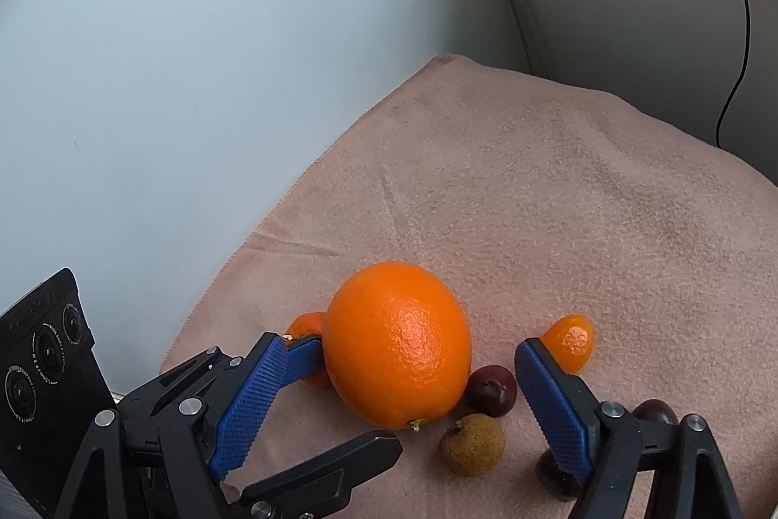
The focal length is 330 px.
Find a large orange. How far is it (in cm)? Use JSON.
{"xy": [394, 337], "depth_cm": 11.6}
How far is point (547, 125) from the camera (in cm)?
19.1
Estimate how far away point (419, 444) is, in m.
0.140
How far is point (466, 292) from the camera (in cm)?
16.8
